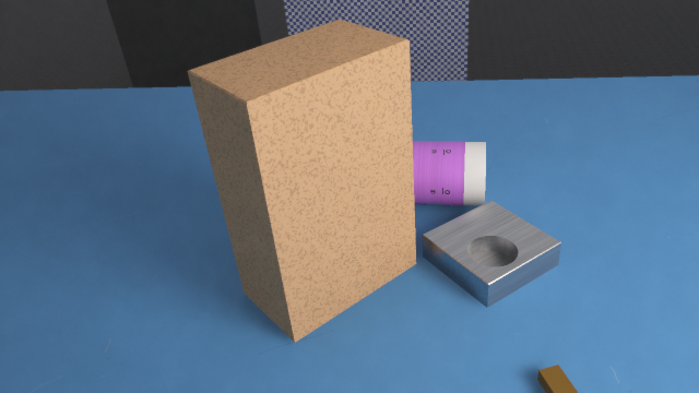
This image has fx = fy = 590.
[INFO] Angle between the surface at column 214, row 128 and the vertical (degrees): 0
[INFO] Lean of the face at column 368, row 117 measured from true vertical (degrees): 0
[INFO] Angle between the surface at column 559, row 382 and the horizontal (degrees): 0
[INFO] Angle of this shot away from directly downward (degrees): 56
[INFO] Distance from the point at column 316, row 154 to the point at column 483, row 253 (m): 0.15
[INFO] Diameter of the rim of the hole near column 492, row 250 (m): 0.03
